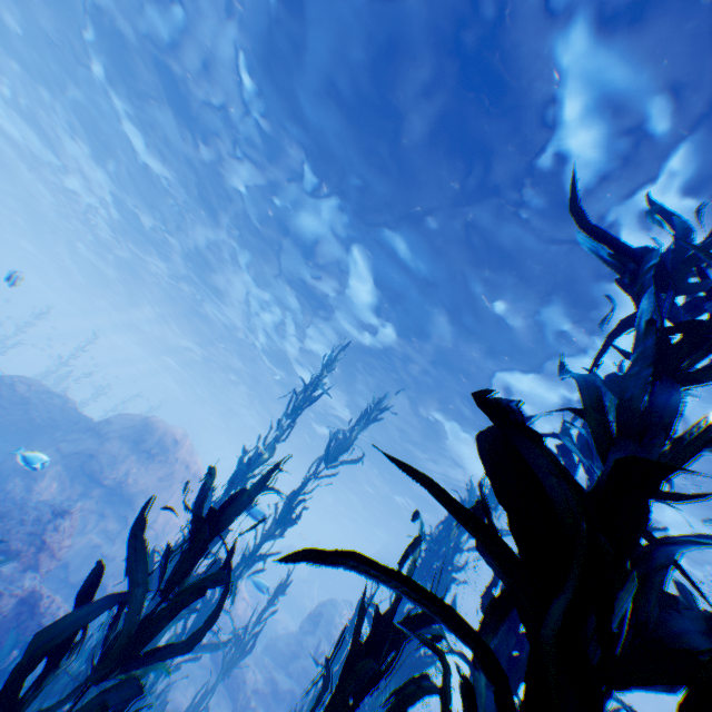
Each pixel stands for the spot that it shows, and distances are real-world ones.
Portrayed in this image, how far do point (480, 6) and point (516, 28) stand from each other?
81 cm

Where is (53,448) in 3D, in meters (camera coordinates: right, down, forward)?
(-10.84, 3.33, 12.77)

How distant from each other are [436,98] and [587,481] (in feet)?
27.3

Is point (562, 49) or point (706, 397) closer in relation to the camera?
point (562, 49)

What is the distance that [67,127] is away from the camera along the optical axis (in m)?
18.4

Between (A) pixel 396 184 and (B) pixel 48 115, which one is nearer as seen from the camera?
(A) pixel 396 184

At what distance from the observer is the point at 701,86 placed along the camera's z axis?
5.72 m

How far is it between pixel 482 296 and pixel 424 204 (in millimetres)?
3223

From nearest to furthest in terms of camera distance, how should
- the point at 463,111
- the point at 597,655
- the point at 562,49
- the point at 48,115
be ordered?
the point at 597,655 < the point at 562,49 < the point at 463,111 < the point at 48,115

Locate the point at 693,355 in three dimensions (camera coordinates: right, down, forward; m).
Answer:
(1.50, 0.00, 1.59)

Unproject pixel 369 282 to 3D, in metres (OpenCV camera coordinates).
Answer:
(0.52, -2.74, 13.20)

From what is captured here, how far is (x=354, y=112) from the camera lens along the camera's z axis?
9.26 meters

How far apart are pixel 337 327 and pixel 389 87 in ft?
31.8

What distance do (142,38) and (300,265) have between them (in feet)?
28.5

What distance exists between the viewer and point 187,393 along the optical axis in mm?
48500

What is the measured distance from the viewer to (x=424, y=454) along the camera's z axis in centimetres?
2009

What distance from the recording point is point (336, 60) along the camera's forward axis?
864cm

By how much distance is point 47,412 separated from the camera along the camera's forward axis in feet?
46.7

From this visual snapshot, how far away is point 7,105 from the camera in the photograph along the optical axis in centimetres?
2064

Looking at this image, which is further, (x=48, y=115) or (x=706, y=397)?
(x=48, y=115)

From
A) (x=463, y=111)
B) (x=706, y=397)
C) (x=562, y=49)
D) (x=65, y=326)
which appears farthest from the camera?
(x=65, y=326)

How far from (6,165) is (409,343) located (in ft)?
117

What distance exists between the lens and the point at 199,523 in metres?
2.25
